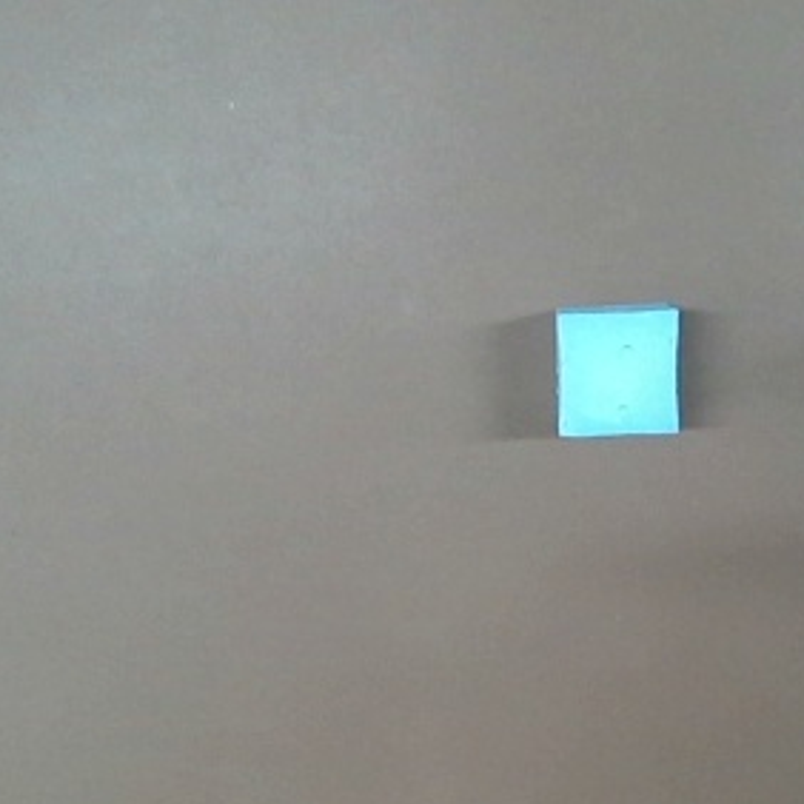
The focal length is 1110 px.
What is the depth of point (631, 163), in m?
0.575
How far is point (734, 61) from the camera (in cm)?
56.0
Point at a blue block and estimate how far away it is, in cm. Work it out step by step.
Location: (614, 352)
Edges: (618, 309), (618, 434)
Size in the image = 434 − 309 = 125 px
Actual size ≈ 6.1 cm
Distance from the camera = focal length × actual size ÷ size in the image = 1110 × 6.1 ÷ 125 = 54.2 cm
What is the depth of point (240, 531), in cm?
63.5
